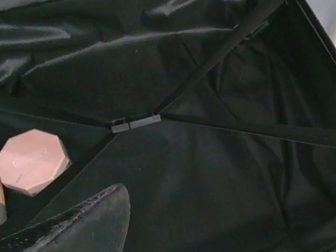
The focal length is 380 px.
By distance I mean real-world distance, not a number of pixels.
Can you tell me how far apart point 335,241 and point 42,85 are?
0.38 meters

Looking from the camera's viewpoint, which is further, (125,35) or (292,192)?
(125,35)

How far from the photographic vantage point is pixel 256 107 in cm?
44.9

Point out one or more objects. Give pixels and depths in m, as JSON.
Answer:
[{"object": "luggage", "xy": [221, 162], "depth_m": 0.417}, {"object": "pink box", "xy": [32, 162], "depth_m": 0.418}]

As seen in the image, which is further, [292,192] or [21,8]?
[21,8]

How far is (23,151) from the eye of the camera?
0.42 meters

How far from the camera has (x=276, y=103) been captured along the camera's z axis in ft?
1.47

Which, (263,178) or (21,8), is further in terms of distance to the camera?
(21,8)

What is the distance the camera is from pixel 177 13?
0.50 m

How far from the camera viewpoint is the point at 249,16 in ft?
1.42

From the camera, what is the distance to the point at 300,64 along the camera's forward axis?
1.390 ft

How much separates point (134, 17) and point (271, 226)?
1.003 feet

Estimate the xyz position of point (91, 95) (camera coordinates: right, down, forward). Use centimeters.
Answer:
(-8.7, -3.6, 48.1)

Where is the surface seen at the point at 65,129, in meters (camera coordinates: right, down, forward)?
(-0.112, 0.004, 0.460)

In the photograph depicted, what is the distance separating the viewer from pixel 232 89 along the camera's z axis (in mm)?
466

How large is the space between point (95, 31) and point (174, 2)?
0.342 ft

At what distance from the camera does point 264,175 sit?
40.2 cm

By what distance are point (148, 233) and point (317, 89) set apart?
0.782 feet
